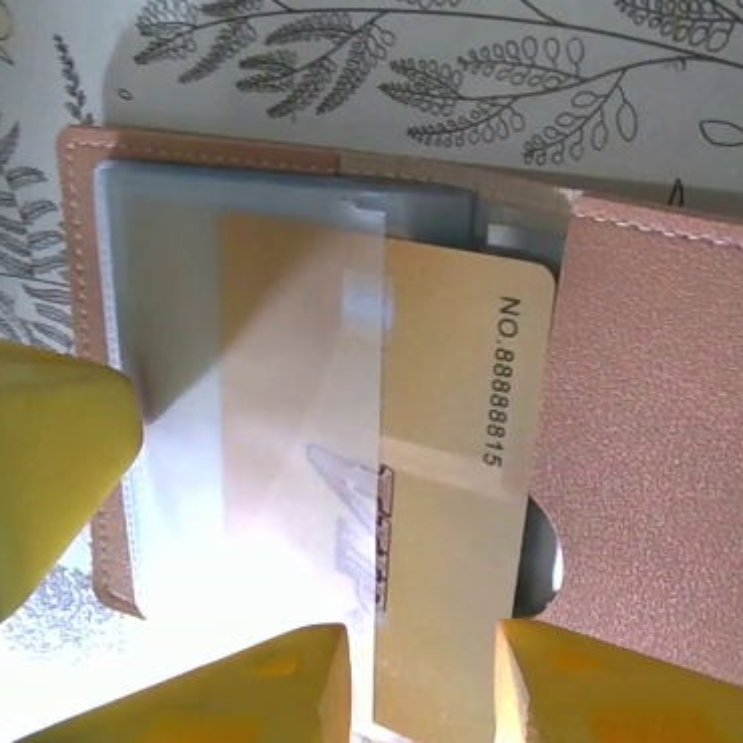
To aim the arm at the tan credit card at 438,424, jog it 0.3 centimeters right and 1.6 centimeters up.
The approach depth from the fingertips to the tan credit card at 438,424 is about 2.9 centimeters.
